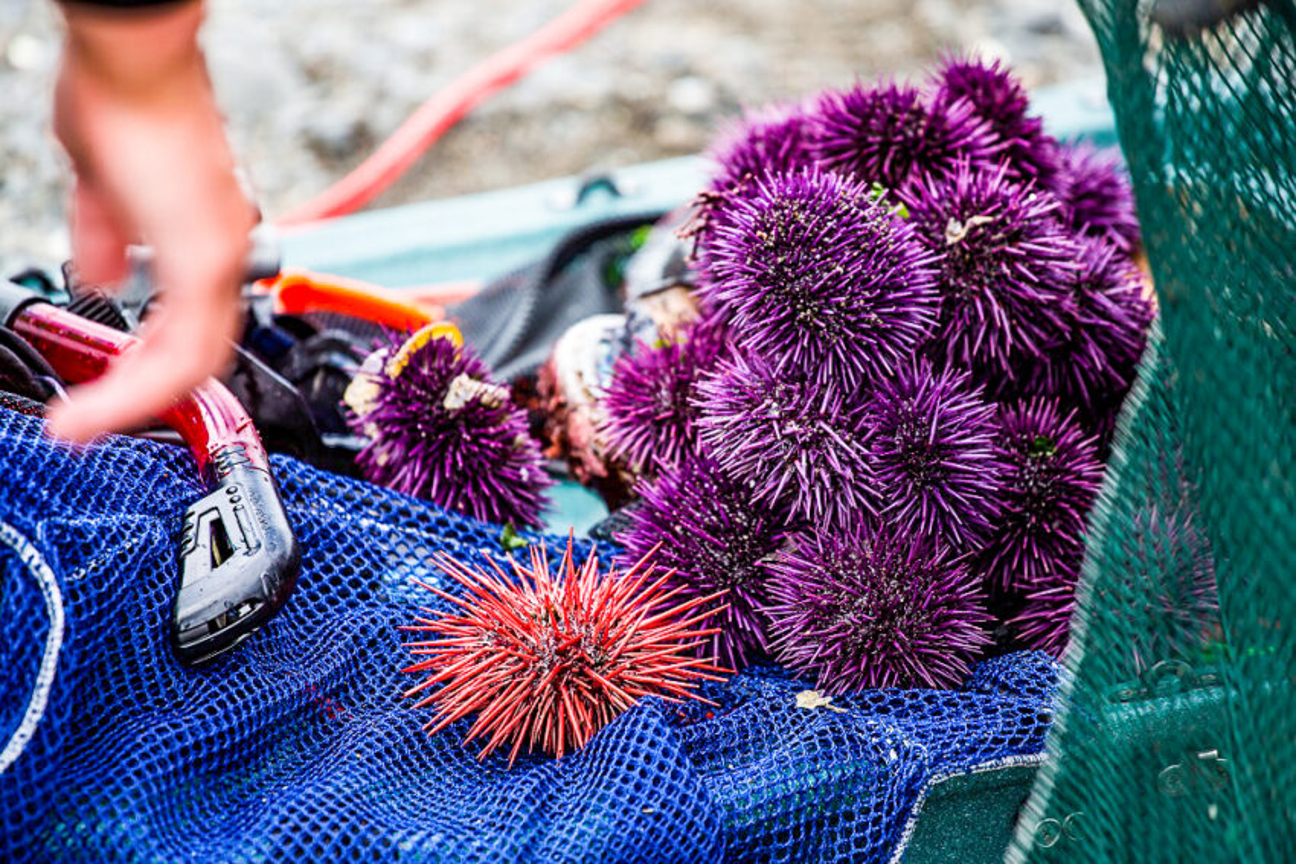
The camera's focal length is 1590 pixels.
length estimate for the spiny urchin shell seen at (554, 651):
11.3 cm
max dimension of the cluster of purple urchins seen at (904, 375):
25.4 cm
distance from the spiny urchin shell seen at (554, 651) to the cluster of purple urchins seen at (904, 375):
17.2 cm
